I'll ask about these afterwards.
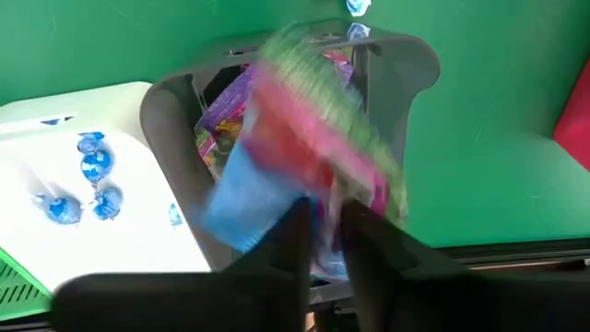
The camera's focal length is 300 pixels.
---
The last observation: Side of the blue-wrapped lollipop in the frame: left.
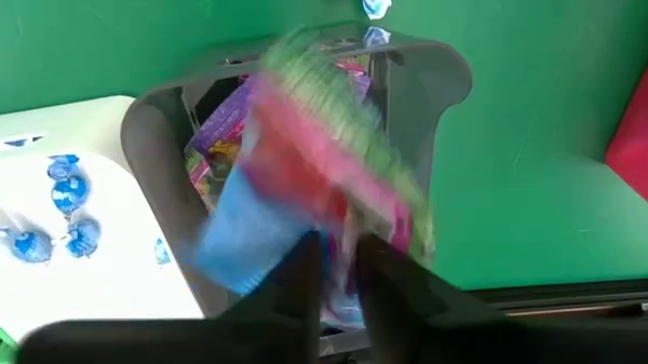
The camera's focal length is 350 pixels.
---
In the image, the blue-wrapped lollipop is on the left.
